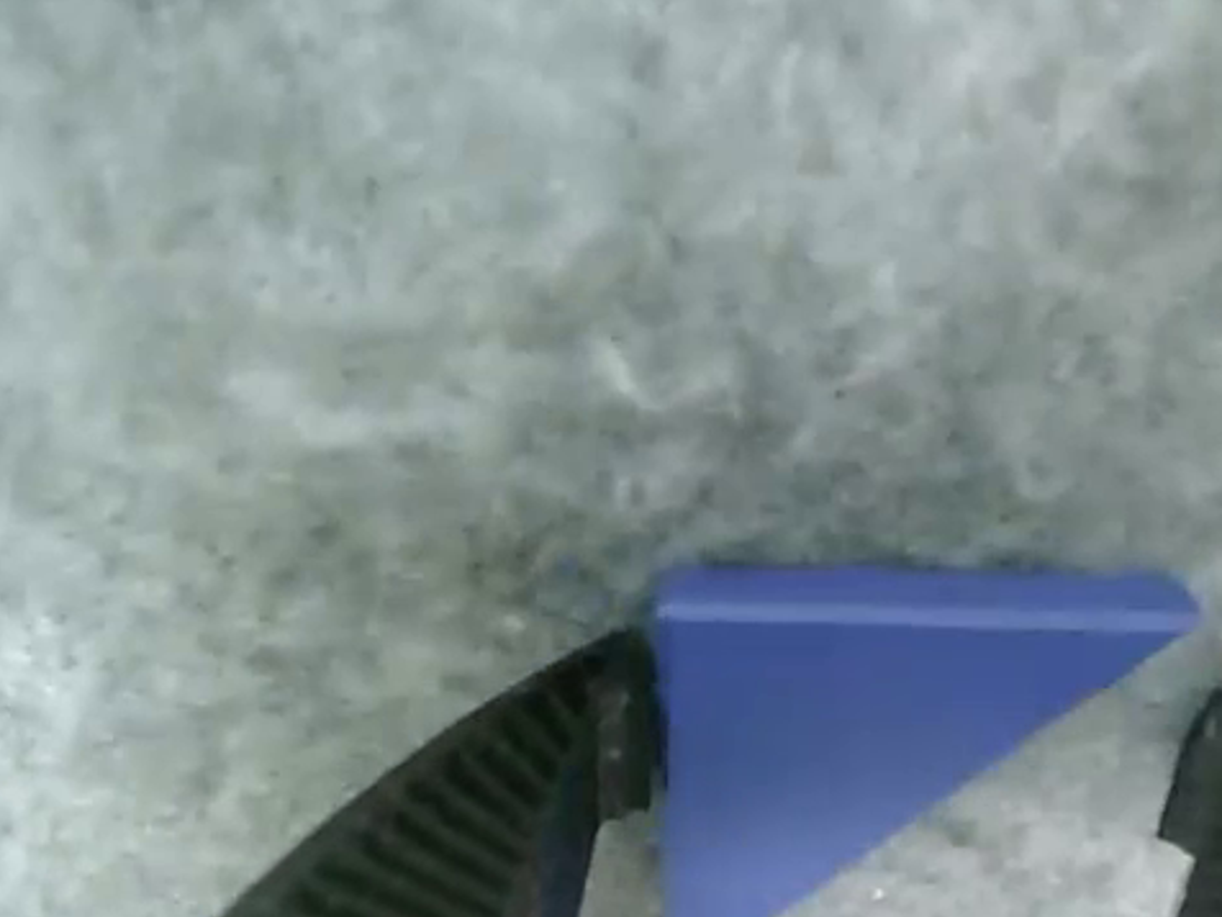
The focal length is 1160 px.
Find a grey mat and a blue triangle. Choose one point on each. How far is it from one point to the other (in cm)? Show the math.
Grey mat: pixel (658, 170), depth ≈ 11.2 cm
Blue triangle: pixel (848, 694), depth ≈ 12.3 cm
Offset across the image ≈ 5.6 cm
Depth offset = 12.3 − 11.2 = 1.1 cm
Total distance = √(offset across the image² + depth offset²) = √(5.6² + 1.1²) = 5.7 cm
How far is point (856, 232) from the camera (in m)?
0.112
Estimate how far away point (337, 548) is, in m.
0.133
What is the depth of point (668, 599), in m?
0.119
